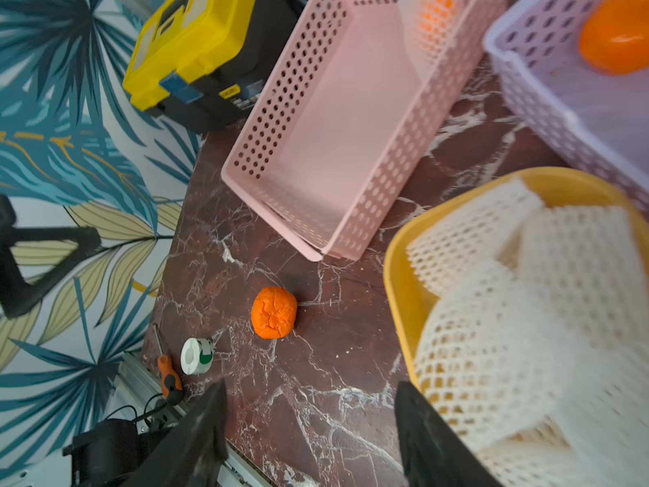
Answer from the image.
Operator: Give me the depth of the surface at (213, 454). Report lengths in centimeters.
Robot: Somewhere near 8.2 cm.
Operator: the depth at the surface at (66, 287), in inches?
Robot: About 21.0 in.
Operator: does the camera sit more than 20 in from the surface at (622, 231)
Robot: nope
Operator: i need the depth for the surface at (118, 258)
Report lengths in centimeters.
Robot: Maybe 60.7 cm.
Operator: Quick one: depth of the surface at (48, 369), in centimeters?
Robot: The camera is 52.4 cm from the surface at (48, 369).
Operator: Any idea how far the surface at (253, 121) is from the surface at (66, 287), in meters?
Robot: Looks like 0.511 m.
